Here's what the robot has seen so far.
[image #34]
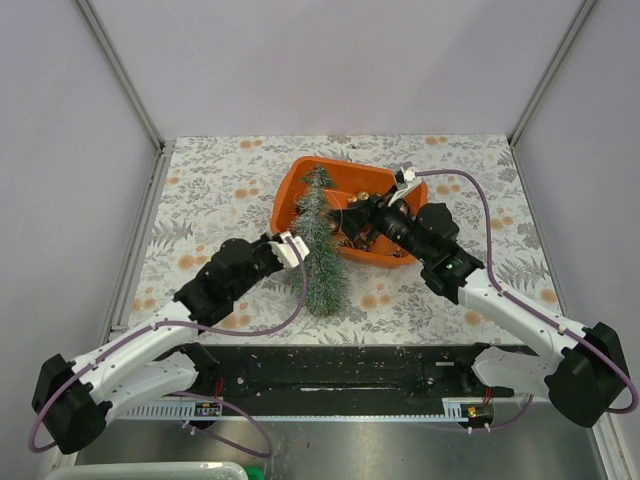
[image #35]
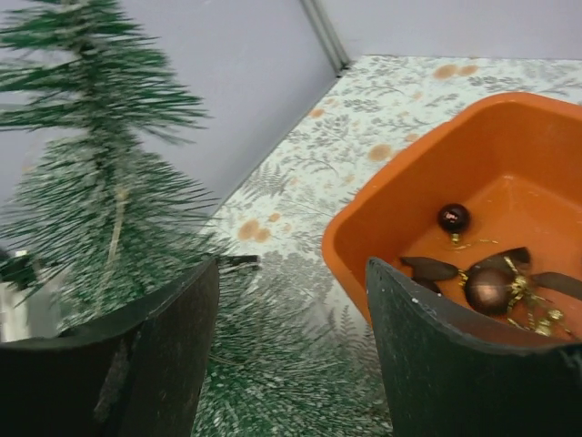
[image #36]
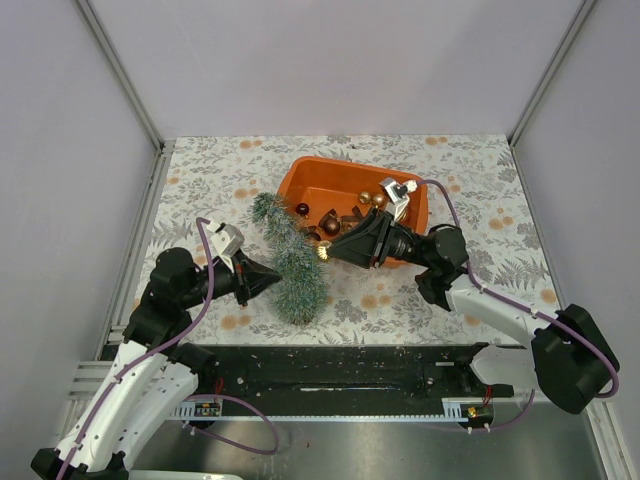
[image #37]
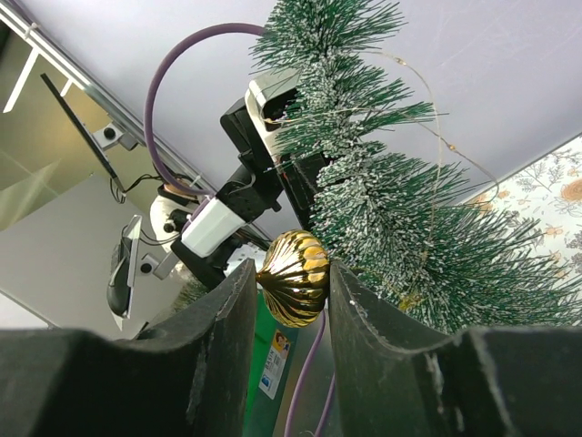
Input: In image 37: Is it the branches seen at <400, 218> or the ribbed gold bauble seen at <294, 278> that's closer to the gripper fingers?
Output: the ribbed gold bauble
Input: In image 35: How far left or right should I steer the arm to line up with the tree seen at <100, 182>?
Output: 0.078 m to the left
